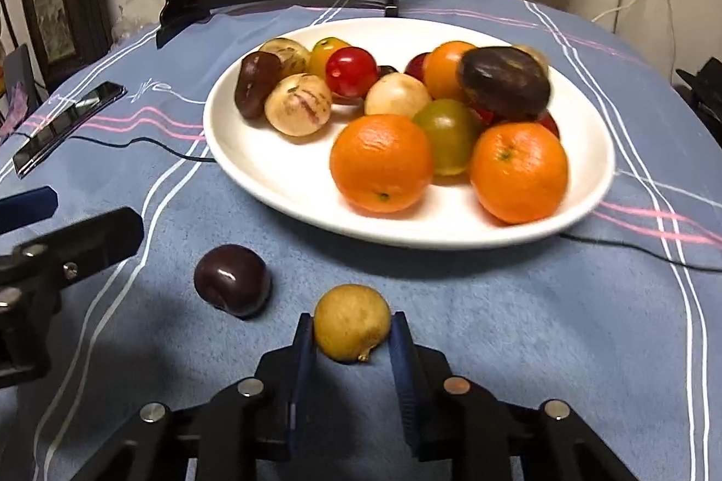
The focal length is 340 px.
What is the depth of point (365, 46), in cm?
25.8
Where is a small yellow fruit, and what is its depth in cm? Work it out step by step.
Pixel: (351, 329)
Edges: (314, 320), (390, 327)
Apparent size = √((390 - 314)² + (327 - 320)²) = 76 px
True size ≈ 2.6 cm
Depth = focal length · true size / apparent size = 340 · 2.6 / 76 = 11.6 cm
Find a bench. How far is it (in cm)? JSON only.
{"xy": [550, 346], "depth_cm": 11.5}
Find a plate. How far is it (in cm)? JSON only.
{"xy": [261, 166], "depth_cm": 17.4}
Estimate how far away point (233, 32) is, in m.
0.342
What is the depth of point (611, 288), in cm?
12.7
